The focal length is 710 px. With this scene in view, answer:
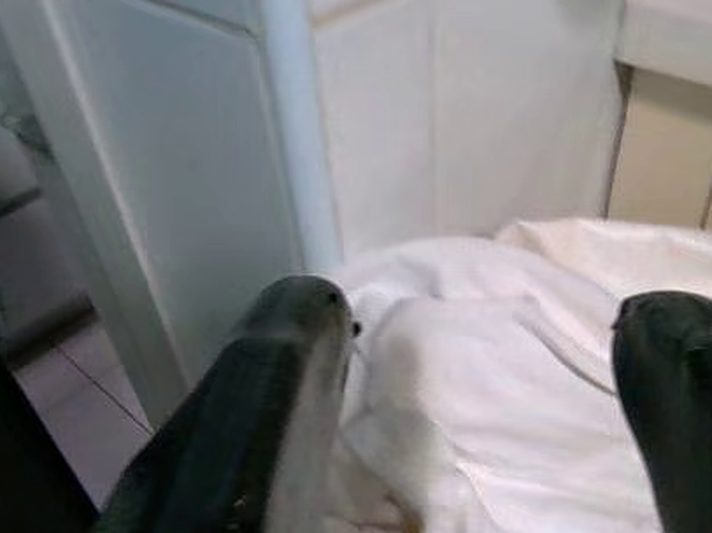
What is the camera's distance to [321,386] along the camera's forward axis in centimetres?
8.3

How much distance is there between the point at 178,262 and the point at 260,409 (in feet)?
0.847

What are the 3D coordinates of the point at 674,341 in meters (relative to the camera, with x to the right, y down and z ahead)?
(0.037, 0.009, 0.080)

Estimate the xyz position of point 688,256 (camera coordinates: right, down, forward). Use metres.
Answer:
(0.140, -0.004, 0.288)

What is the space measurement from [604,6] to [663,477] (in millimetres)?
291

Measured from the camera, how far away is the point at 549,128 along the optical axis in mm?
330

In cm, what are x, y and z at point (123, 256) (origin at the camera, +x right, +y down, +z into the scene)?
(-10.8, -0.5, 34.6)

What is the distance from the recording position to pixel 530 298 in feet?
0.846

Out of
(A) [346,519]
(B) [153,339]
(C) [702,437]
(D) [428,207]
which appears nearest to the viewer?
(C) [702,437]

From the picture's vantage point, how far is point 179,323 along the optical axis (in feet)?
1.185

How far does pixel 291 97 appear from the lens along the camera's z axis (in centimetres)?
21.1

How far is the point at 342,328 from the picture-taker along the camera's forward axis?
0.337 ft

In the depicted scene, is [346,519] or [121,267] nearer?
[346,519]

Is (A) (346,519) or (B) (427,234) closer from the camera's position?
(A) (346,519)

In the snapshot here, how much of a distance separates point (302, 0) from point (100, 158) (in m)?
0.139

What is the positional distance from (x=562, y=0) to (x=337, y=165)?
137 mm

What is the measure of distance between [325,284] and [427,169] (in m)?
0.168

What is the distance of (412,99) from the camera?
0.245 meters

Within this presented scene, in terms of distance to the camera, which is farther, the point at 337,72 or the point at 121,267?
the point at 121,267

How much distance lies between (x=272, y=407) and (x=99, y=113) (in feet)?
0.799

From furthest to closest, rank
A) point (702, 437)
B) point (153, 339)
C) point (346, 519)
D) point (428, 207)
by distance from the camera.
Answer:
point (153, 339)
point (428, 207)
point (346, 519)
point (702, 437)

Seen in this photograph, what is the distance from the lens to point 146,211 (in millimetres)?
306

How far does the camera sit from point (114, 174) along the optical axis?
0.997 feet
